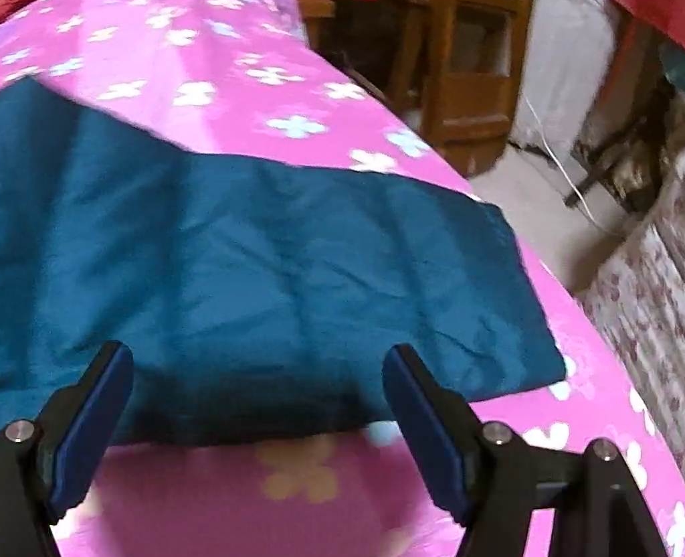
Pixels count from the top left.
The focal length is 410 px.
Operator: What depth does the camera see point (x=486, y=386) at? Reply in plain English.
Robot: Close to 19.1 centimetres.
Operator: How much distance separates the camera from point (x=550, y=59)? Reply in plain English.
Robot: The camera is 98.1 centimetres from point (x=550, y=59).
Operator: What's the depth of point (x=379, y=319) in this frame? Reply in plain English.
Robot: 19.4 centimetres.
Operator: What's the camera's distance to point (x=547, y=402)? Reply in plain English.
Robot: It's about 21.4 centimetres away.
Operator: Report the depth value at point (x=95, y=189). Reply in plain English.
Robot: The camera is 16.2 centimetres from point (x=95, y=189).
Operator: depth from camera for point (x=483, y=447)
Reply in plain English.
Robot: Estimated at 7.7 centimetres.
